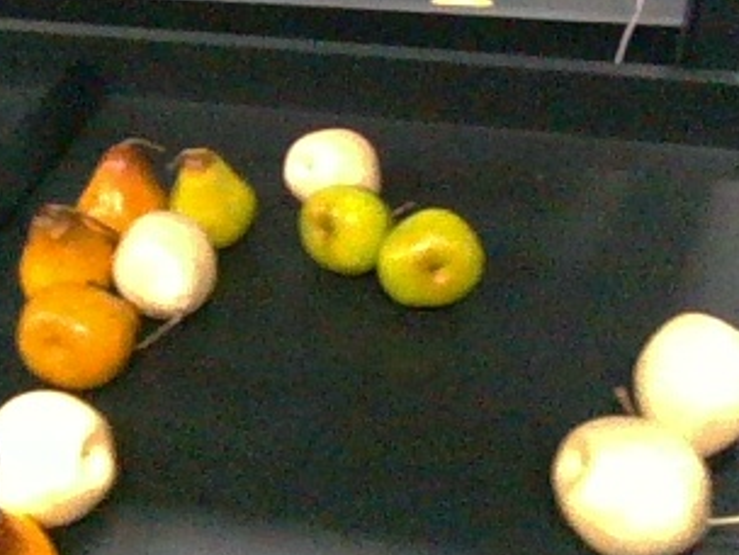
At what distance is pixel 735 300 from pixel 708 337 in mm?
170

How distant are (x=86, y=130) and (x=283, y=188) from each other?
235mm

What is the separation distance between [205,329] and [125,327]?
7.6 centimetres

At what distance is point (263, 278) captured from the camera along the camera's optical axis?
0.807 meters

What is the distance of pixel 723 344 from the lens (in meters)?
0.630

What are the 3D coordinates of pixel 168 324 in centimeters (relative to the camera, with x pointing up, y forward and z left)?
(-3.6, 74.1, 15.5)

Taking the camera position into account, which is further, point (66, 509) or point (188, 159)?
point (188, 159)

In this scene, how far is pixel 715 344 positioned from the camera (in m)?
0.630

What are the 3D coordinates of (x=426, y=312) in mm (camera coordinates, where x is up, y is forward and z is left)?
(-27, 780, -44)

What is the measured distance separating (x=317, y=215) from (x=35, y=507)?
32.7 centimetres

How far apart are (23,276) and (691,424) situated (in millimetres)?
501

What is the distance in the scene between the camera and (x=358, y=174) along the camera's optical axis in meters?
0.832

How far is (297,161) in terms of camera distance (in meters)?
0.845

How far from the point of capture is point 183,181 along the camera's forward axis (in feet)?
2.645

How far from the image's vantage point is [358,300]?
2.588 ft

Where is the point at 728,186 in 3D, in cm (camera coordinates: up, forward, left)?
(8.6, 91.8, -33.3)

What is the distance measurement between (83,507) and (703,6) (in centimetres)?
73.9

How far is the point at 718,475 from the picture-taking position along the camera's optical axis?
641 mm

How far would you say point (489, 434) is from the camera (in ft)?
2.223
